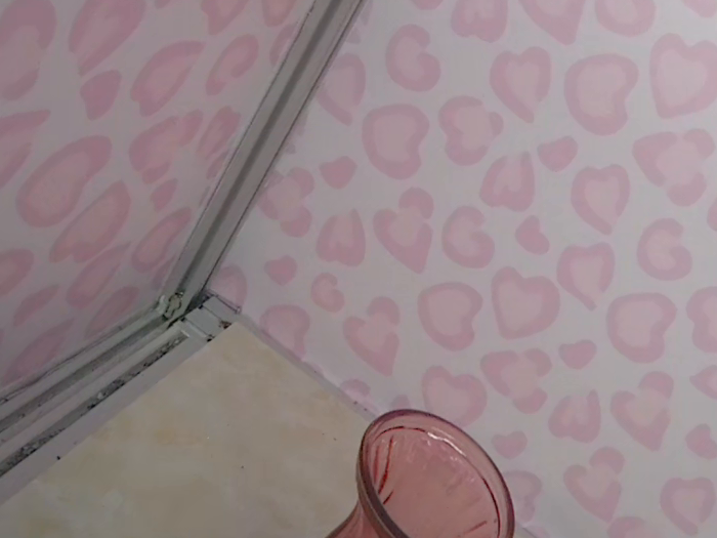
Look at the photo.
- Which lies at the greater depth: the point at (213, 208) or the point at (697, 217)?
= point at (213, 208)
- What's the as-the-crow-flies distance from the point at (183, 206) to the point at (539, 462) in mm? Number only.
= 434
- Compared with the point at (447, 357), is the point at (711, 96) farther from the camera? Reply YES or NO.
= NO
